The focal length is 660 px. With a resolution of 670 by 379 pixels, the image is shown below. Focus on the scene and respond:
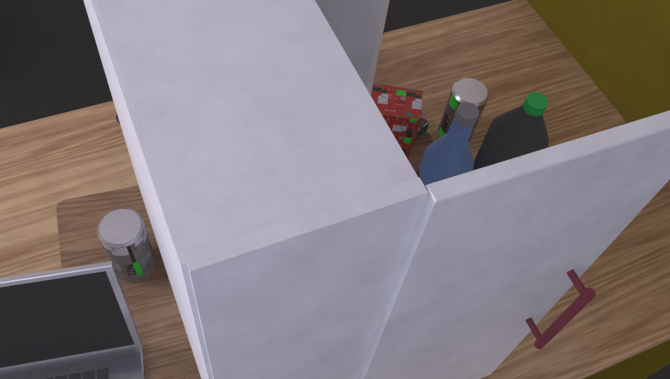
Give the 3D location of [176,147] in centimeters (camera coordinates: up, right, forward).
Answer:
(2.7, -10.0, 41.5)

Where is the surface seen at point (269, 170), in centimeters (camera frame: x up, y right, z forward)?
(1.2, -4.1, 41.2)

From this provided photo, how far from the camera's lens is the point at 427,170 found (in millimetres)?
975

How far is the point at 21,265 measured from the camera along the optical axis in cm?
103.4

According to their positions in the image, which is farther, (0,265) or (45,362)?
(0,265)

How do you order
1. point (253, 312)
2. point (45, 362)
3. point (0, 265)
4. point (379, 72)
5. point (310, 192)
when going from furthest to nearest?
point (379, 72) > point (0, 265) > point (45, 362) > point (253, 312) > point (310, 192)

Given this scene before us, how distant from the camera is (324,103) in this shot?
1.460ft

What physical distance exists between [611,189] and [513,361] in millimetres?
567

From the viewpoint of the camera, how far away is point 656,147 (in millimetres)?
481

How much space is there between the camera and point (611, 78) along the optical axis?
1.31 metres

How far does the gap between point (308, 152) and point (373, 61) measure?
0.38m

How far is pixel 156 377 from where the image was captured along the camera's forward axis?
0.96m

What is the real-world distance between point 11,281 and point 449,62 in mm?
921

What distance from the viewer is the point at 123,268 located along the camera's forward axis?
38.91 inches

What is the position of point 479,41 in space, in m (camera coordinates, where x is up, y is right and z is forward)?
(0.313, 0.305, 1.397)

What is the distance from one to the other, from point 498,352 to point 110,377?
54.4cm

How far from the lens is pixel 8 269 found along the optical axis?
102.8 cm

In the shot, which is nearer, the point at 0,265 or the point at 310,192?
the point at 310,192

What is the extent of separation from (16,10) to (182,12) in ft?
8.21

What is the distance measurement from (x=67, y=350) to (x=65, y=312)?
108 mm

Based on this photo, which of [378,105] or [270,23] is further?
[378,105]

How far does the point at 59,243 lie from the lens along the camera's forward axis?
1059 mm

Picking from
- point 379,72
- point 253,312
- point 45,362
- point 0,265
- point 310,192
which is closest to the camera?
point 310,192
